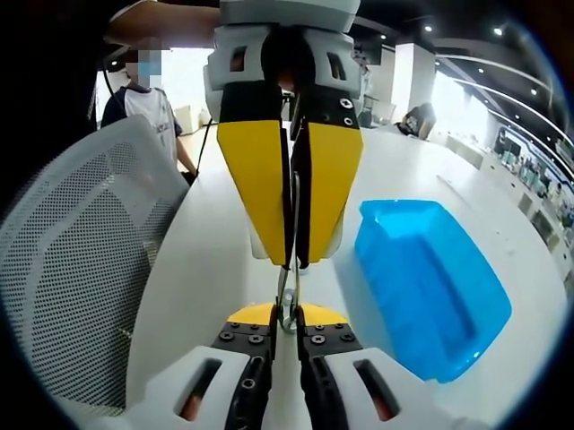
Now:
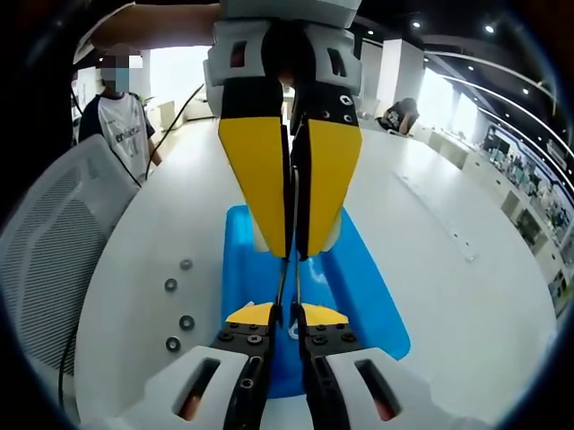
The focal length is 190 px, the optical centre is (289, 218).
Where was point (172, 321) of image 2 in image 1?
hidden
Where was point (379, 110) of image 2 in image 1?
[396, 115]
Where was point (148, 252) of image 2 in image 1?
[236, 258]
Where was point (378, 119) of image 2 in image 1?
[398, 124]
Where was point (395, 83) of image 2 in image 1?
[410, 88]
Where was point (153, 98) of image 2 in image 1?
hidden
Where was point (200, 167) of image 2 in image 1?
hidden
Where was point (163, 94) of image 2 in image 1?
[178, 98]
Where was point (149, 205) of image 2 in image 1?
[214, 202]
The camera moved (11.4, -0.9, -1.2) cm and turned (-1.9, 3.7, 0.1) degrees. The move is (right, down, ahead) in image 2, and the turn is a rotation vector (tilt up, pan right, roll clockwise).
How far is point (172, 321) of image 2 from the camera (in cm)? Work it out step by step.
Match in image 1: hidden, so can't triangulate
Depth ≈ 13.4 cm
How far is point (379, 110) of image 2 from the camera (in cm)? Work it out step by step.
Match in image 1: (396, 115)
Lens distortion: too large to triangulate
Depth ≈ 279.2 cm
